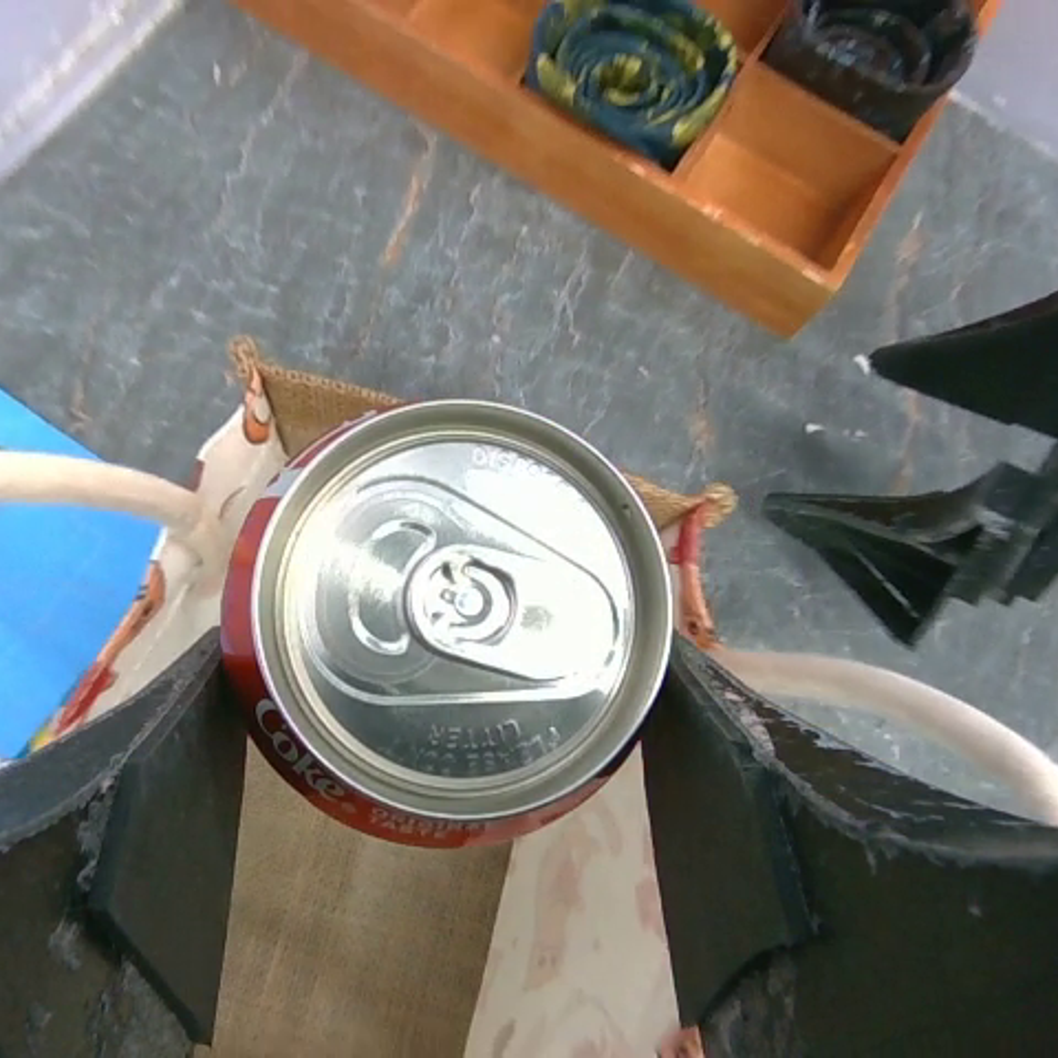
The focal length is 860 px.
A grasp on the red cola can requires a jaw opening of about 6.0 cm.
